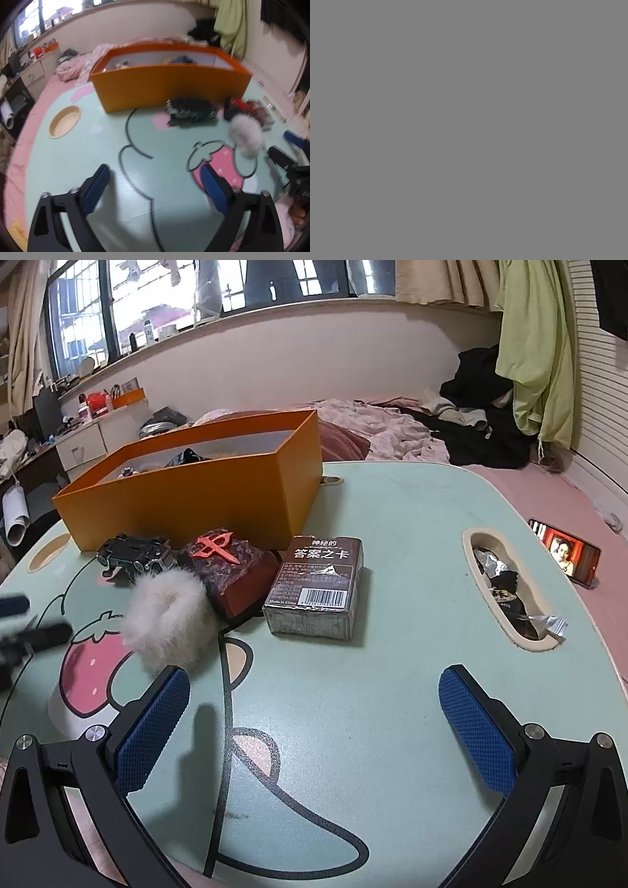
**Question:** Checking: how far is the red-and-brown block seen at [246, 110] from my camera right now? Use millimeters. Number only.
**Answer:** 131

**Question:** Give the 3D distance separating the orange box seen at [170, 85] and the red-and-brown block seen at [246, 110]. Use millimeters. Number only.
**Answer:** 113

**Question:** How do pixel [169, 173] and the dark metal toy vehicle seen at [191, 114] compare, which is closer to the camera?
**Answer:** pixel [169, 173]

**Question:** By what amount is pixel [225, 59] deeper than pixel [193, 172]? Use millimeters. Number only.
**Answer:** 67

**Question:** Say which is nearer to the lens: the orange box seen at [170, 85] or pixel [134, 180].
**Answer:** pixel [134, 180]

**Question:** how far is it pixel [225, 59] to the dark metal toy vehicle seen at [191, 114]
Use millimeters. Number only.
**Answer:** 169

